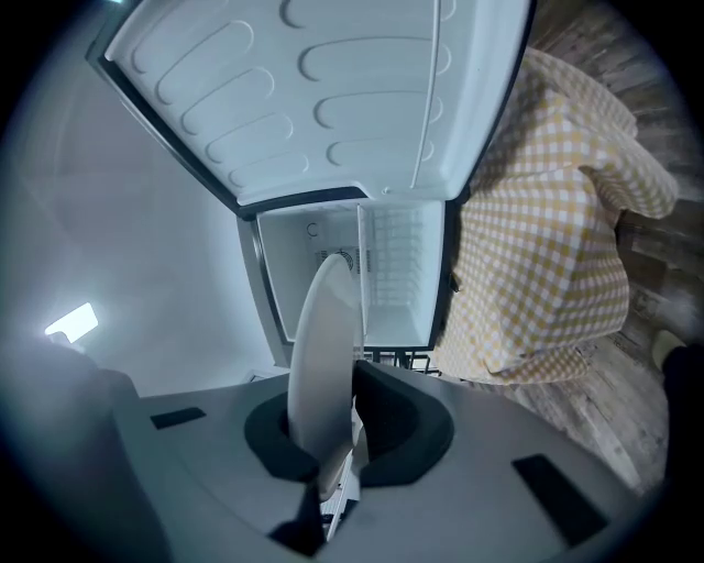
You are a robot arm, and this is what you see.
what depth is point (389, 262) at -> About 55.6 centimeters
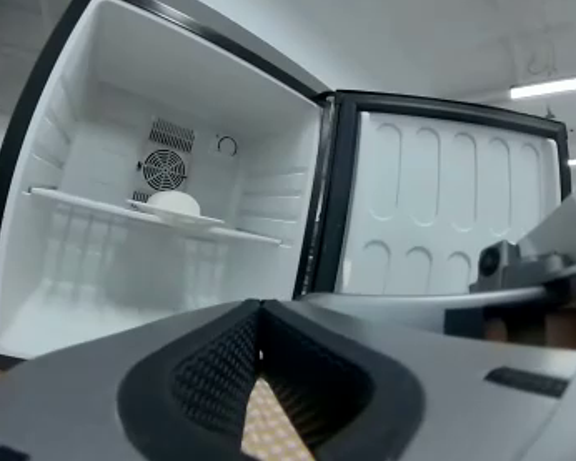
what depth is point (378, 318) at -> About 9.2 centimeters
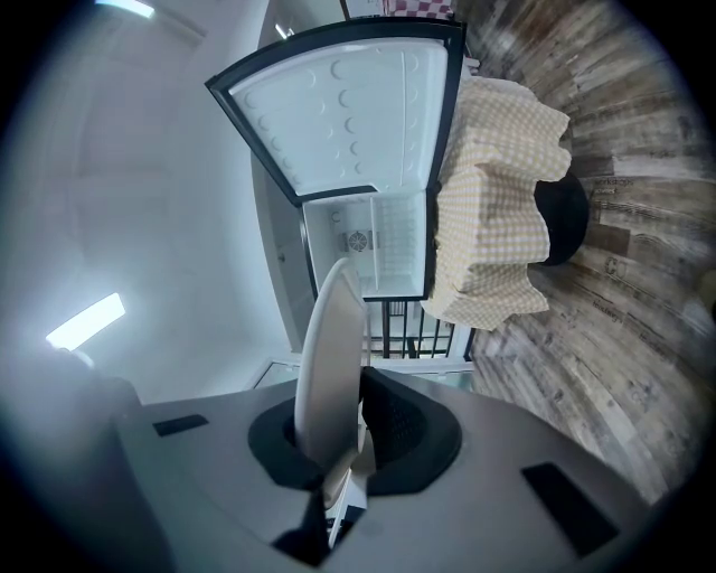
what depth is point (227, 325) at -> About 207.6 centimeters
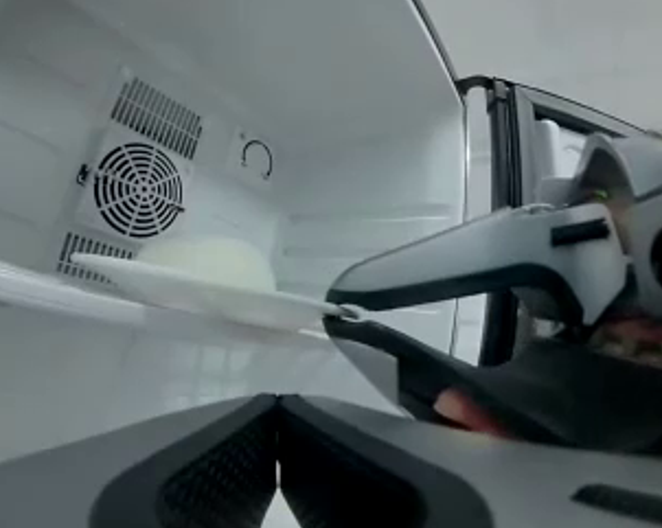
what depth is point (279, 108) at -> About 32.0 centimeters
